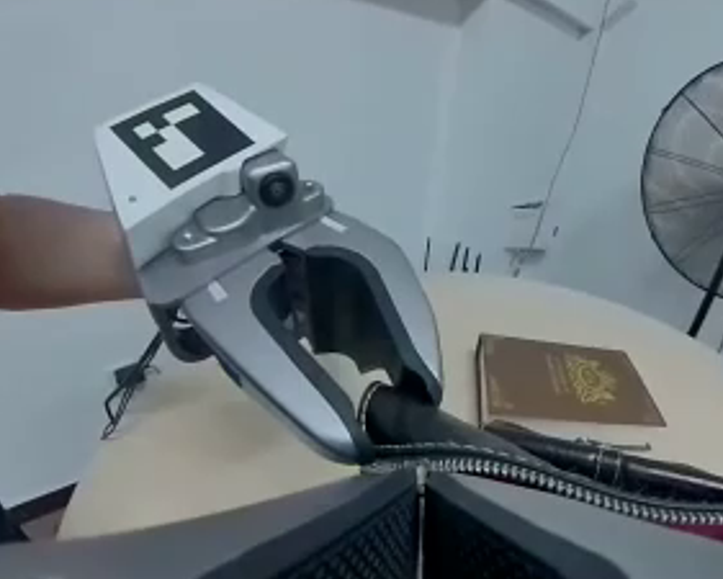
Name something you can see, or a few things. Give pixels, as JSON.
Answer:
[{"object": "zipper teeth", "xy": [680, 515]}]

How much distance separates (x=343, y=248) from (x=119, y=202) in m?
0.102

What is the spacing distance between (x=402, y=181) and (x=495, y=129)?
1.323 feet

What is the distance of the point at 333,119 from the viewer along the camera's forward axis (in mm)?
1015

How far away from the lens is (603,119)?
1.335 metres

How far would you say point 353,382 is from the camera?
0.431m

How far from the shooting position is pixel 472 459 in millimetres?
111

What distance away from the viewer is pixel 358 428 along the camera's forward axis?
13.8 cm

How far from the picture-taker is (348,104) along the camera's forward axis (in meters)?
1.020

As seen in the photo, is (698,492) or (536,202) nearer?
(698,492)

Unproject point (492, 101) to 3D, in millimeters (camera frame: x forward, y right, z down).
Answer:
(1208, 440, -655)

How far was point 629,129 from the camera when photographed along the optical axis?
1268 millimetres

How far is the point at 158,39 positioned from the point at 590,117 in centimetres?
155.3

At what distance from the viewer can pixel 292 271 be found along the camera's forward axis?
199 millimetres

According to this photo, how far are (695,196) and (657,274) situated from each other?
46.9cm

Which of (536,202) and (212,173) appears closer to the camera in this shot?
(212,173)

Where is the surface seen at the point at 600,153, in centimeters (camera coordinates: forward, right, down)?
(138.3, 99.0, -58.1)

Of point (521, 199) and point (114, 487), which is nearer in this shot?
point (114, 487)
